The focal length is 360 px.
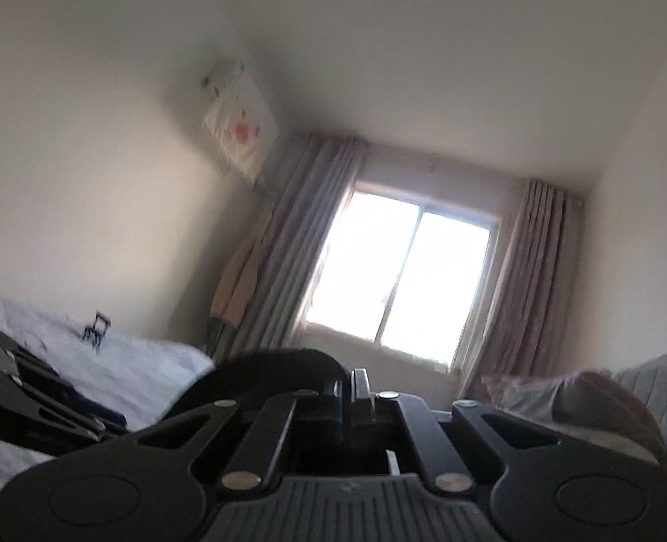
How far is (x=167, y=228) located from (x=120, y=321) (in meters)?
0.708

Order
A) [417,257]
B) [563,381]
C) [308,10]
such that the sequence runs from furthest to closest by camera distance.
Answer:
[417,257] > [308,10] > [563,381]

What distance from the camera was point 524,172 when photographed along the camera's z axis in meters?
2.642

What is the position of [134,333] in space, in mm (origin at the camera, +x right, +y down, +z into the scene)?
(-1390, 414, 2225)

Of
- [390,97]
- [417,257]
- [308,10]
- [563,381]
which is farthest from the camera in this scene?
[417,257]

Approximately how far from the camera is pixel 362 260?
9.864ft

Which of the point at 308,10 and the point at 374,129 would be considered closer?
the point at 308,10

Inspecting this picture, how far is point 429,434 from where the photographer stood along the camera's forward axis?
7.0cm

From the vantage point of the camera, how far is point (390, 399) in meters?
0.094

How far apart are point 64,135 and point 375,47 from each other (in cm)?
197.8

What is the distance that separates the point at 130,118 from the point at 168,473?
2312 mm

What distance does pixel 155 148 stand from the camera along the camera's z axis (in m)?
2.041

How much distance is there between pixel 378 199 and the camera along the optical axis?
10.387ft

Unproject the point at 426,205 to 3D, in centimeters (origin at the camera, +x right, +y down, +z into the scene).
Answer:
(79.8, -56.9, 301.9)

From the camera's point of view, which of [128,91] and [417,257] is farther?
[417,257]

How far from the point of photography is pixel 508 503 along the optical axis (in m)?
0.044

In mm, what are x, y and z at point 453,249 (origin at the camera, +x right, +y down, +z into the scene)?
(983, -187, 2876)

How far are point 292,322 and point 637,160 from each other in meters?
2.683

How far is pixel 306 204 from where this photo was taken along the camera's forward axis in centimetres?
310.0

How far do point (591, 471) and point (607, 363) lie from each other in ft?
6.358

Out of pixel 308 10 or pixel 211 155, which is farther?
pixel 211 155

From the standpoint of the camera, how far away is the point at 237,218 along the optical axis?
299.9cm

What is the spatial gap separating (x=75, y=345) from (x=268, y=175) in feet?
8.024
